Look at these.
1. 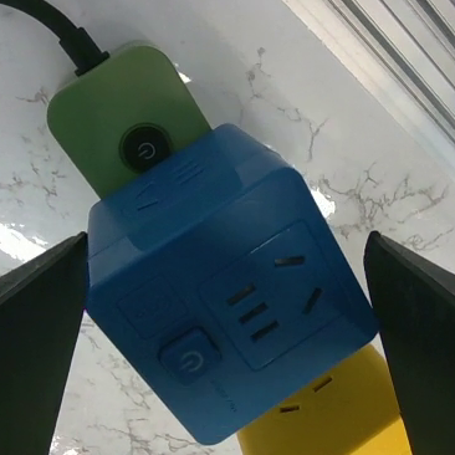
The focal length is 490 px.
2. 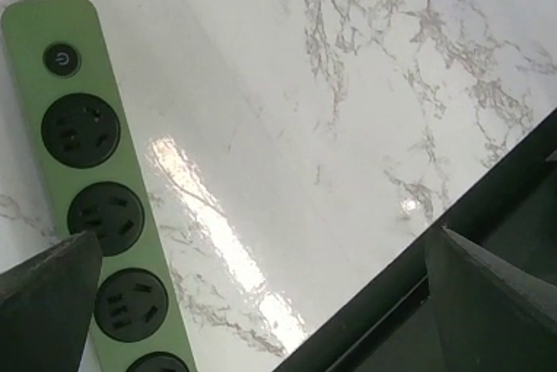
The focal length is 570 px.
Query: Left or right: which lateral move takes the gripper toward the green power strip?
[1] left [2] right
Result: [1]
